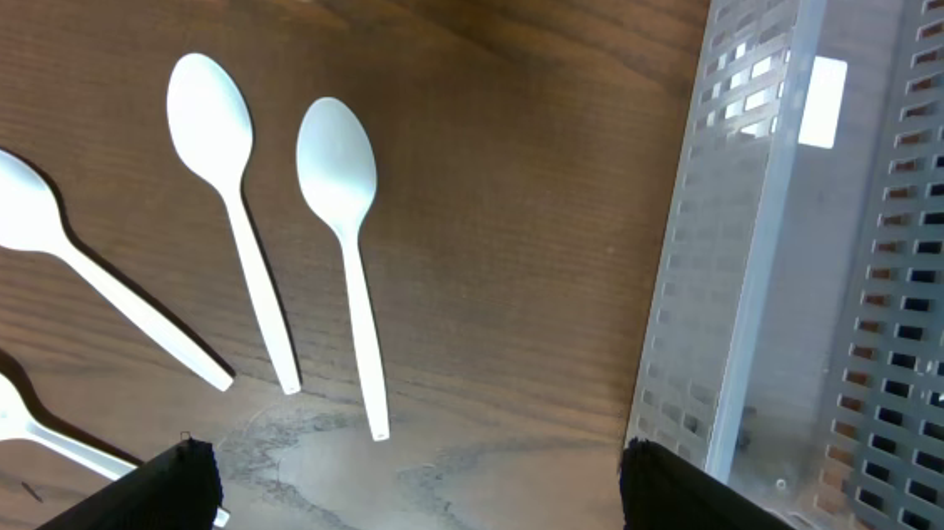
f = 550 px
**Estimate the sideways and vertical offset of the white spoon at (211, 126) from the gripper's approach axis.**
Left: 9.6 centimeters; up: 2.4 centimeters

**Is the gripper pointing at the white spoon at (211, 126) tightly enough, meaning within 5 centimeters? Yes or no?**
No

